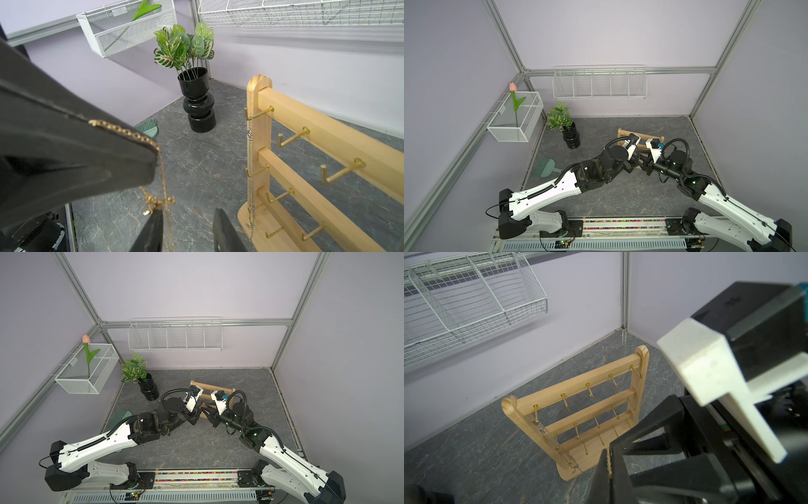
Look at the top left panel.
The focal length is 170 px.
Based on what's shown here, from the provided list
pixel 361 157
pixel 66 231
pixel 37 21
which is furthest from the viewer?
pixel 37 21

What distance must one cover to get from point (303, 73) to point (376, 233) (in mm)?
404

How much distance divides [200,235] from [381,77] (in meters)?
0.535

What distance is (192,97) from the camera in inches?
20.20

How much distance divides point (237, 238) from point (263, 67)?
0.666 meters

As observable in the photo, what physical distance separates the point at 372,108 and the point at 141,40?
647 mm

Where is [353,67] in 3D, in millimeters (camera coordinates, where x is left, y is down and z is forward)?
(-380, -140, 477)

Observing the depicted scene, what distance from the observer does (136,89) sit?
2.215ft

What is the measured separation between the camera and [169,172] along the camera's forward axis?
1.594ft

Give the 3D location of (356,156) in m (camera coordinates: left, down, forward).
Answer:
(-0.102, 0.019, 0.127)

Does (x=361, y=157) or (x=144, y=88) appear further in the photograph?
(x=144, y=88)

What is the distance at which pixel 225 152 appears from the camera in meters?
0.508

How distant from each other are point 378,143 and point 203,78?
40.5 cm

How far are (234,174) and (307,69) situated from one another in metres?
0.378

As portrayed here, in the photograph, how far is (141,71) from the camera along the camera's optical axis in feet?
2.201

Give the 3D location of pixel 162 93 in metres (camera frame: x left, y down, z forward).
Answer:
(0.179, -0.139, 0.760)

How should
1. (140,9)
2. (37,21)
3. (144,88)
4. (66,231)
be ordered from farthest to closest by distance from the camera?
(144,88) → (140,9) → (37,21) → (66,231)

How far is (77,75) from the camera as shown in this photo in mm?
532

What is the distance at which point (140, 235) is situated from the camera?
0.252 feet

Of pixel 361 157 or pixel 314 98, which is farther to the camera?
pixel 314 98

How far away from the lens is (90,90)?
56.9 cm

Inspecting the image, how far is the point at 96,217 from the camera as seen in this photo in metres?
0.415

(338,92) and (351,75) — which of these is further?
(338,92)
